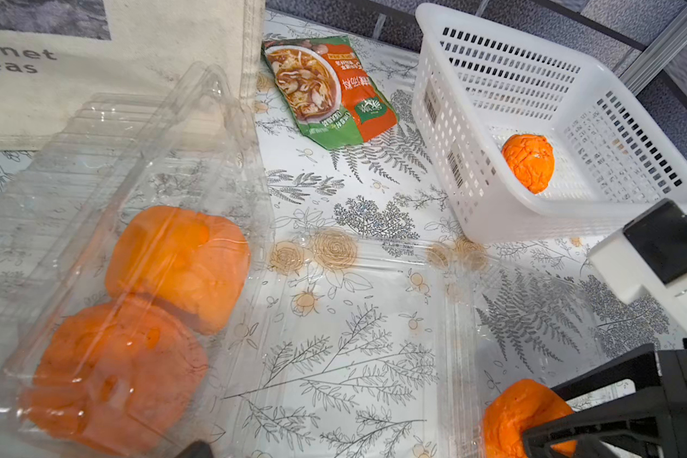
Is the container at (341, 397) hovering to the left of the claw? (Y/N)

Y.

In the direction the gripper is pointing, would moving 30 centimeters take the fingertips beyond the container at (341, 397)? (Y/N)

Y.

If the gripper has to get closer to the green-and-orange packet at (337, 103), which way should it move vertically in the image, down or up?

Up.

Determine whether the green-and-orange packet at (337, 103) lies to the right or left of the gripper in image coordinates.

Left.

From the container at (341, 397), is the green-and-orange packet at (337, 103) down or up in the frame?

Up.

